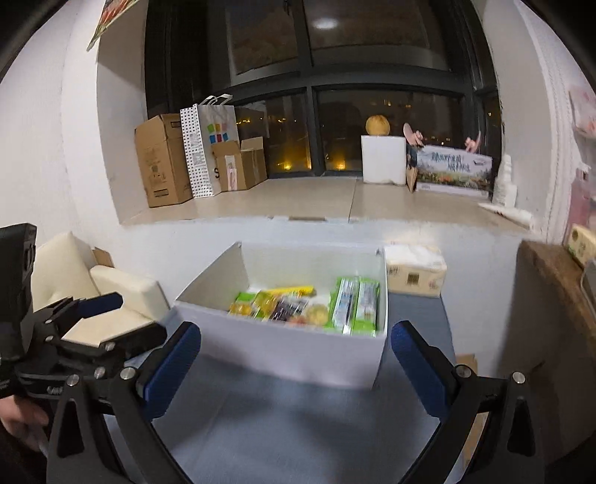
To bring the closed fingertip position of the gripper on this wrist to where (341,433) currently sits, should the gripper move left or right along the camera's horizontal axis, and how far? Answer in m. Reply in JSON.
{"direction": "right", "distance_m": 0.058}

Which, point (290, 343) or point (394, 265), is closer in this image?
point (290, 343)

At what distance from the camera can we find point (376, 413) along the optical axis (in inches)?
9.22

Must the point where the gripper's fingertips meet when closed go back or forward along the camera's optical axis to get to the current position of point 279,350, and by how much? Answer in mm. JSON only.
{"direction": "forward", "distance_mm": 137}

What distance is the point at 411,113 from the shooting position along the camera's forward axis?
0.737 metres

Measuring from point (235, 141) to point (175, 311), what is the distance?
0.647 meters

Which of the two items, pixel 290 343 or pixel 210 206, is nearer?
pixel 290 343

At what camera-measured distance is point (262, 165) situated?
99.3 cm

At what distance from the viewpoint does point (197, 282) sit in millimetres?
350

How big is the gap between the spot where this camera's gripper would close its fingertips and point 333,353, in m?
0.140

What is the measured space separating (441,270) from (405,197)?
1.053ft

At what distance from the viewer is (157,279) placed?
2.754ft

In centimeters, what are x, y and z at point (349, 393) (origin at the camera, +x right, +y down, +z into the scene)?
(7.7, 18.7, 27.0)

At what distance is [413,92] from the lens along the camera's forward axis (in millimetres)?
684

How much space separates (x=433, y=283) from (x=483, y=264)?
0.198 m

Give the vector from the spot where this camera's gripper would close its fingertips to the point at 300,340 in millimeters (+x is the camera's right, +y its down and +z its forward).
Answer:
(6, 56, 114)

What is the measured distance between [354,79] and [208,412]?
111.7 cm

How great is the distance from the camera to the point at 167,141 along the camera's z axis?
2.336ft

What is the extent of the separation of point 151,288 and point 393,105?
1272mm

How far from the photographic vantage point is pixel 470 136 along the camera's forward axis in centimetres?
65.4

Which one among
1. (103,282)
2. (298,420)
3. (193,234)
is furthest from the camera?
(103,282)

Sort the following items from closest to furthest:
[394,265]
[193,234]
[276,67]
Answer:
[394,265]
[193,234]
[276,67]

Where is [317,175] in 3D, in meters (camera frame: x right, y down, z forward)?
(0.109, -0.374, 0.996)

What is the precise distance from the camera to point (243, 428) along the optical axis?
23.3 cm

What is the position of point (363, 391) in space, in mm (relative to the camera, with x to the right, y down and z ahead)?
(97, 185, 268)

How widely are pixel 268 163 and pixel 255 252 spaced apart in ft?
2.439
